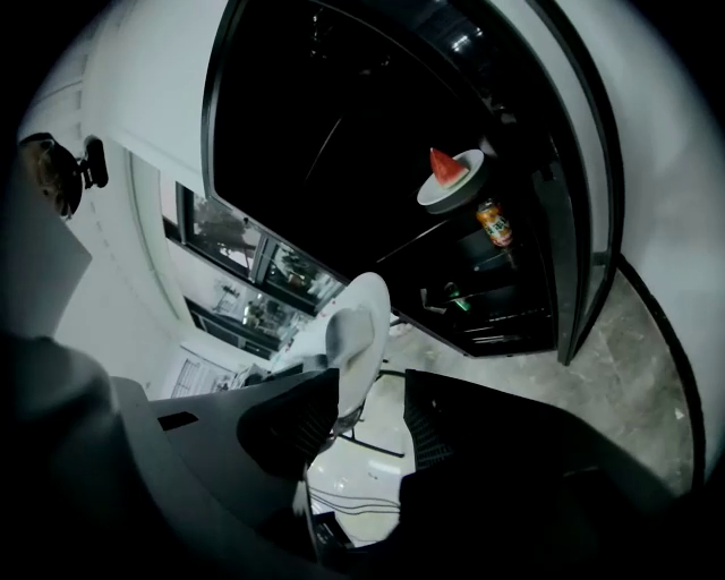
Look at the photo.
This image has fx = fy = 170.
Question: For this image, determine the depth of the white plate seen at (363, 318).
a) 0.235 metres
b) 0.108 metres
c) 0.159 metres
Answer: c

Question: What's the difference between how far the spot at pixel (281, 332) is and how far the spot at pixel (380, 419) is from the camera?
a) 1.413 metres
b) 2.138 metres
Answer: a

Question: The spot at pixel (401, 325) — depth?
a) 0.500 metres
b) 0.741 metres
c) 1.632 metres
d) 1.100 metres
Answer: d

